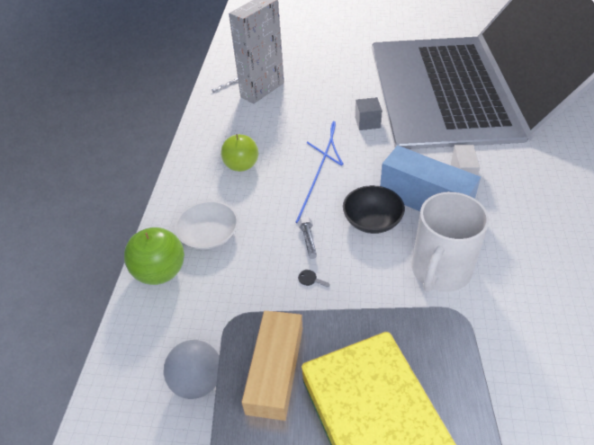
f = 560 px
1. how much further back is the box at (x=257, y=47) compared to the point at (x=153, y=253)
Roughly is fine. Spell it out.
twenty-five centimetres
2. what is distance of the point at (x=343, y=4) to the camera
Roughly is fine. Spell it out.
one hundred twenty-eight centimetres
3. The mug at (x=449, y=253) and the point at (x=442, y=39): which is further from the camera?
the point at (x=442, y=39)
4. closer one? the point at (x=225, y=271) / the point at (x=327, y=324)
the point at (x=327, y=324)
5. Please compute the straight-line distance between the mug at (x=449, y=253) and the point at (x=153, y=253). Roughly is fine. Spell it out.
thirty-seven centimetres
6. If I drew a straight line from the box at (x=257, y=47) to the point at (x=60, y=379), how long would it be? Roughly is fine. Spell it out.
one hundred six centimetres
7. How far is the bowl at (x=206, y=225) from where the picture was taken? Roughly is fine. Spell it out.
eighty-three centimetres
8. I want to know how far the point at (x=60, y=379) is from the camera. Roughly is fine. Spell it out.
one hundred forty-nine centimetres
